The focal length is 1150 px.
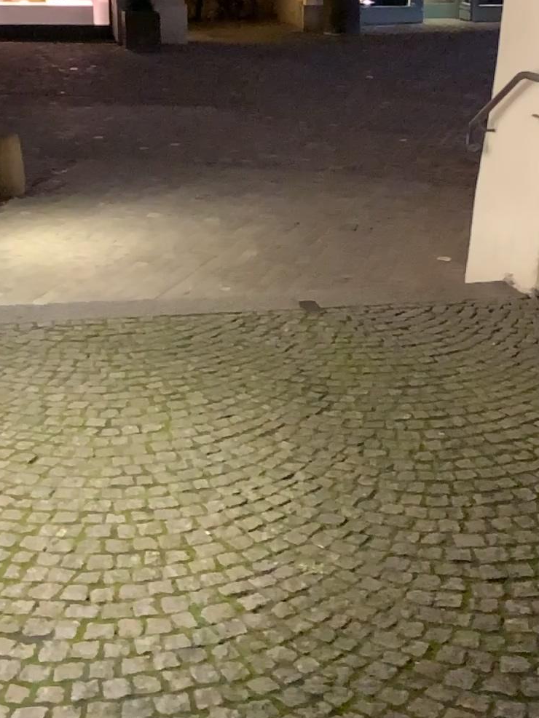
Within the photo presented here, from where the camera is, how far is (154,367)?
3.88 meters

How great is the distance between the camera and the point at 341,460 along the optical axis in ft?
10.4

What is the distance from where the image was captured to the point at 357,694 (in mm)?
2141

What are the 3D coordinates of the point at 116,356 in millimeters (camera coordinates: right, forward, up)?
(-519, 3985, 12)

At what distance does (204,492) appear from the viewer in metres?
2.97

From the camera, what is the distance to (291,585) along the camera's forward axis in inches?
99.5

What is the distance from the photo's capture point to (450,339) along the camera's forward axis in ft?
13.6

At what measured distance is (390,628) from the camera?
7.73 feet

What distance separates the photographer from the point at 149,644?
7.53ft

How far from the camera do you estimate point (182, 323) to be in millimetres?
4341
